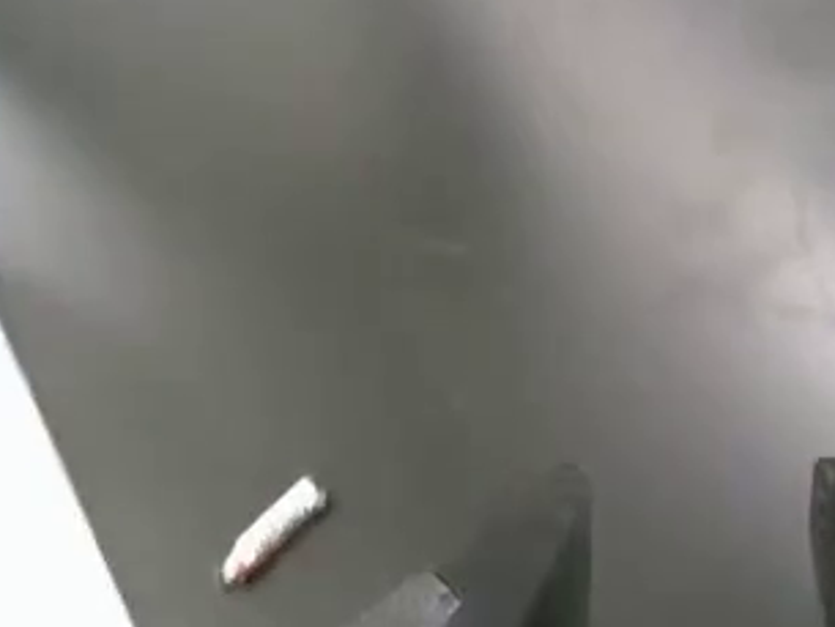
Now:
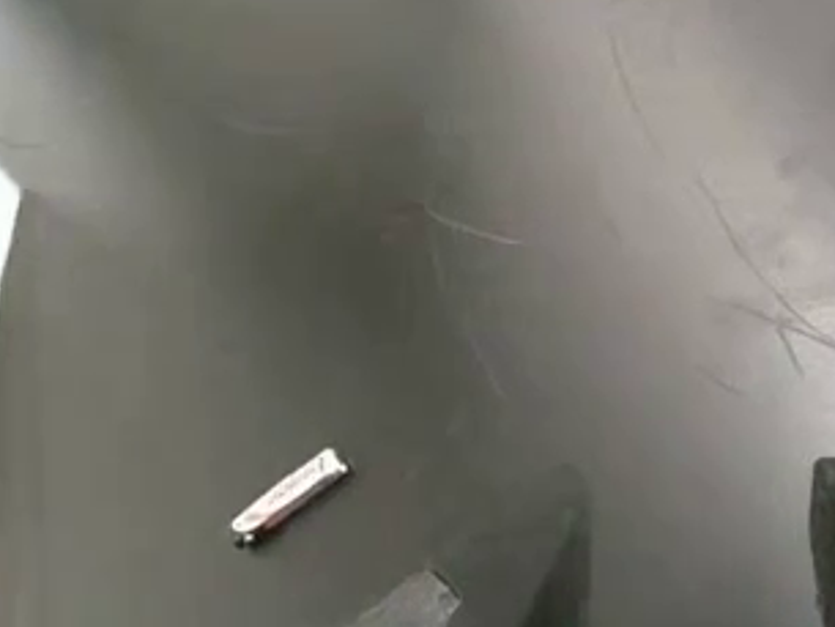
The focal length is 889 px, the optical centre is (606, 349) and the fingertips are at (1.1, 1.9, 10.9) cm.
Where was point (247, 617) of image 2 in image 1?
out of view
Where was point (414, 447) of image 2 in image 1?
[396, 472]
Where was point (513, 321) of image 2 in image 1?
[482, 331]
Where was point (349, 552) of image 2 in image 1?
[337, 582]
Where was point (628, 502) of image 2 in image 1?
[625, 498]
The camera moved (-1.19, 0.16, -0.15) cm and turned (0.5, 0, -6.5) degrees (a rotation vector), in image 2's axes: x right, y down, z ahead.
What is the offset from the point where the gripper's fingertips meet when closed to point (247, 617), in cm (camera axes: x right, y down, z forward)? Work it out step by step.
In image 1: out of view, so can't triangulate
Depth by eye ≈ 29.0 cm
Right of the camera = (x - centre x) × depth / focal length = (247 - 606) × 29.0 / 889 = -11.7 cm
Down from the camera = (y - centre y) × depth / focal length = (617 - 349) × 29.0 / 889 = 8.7 cm
Offset = (right, down, depth) - fingertips = (-11.7, 8.7, 29.0) - (1.1, 1.9, 10.9) = (-12.8, 6.8, 18.1) cm
Between the fingers? no
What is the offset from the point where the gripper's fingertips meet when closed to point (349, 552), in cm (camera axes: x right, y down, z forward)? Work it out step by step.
In image 1: (337, 582)
Lens distortion: small
With the camera's turn undone = (337, 582) rotated by (-0.5, 0, 6.5) degrees = (311, 558)
Disparity in x = 311 - 349 = -38 px
Pixels from centre = 311 - 606 = -295 px
Depth = (focal length × move right - pixels from centre × move ahead) / disparity = (889 × (-1.19) - (-295) × (-0.15)) / (-38) = (-1057.91 - 44.25) / (-38) = -1102.16 / (-38) = 29.0 cm
Right of the camera = (x - centre x) × depth / focal length = (349 - 606) × 29.0 / 889 = -8.4 cm
Down from the camera = (y - centre y) × depth / focal length = (552 - 349) × 29.0 / 889 = 6.6 cm
Offset = (right, down, depth) - fingertips = (-8.4, 6.6, 29.0) - (1.1, 1.9, 10.9) = (-9.5, 4.7, 18.1) cm
Between the fingers? no
